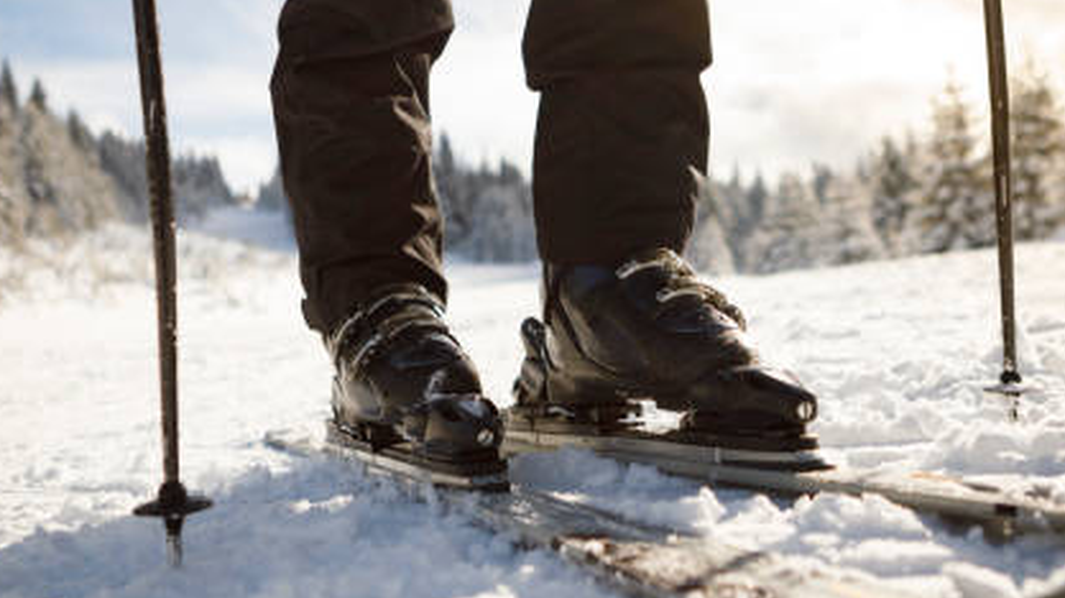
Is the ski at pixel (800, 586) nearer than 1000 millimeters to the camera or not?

yes

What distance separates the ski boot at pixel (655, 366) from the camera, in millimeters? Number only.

1008

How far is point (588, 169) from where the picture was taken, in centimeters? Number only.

105.9

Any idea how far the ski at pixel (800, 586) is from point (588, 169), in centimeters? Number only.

46.4

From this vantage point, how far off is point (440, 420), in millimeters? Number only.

969

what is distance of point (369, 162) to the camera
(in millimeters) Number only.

1065

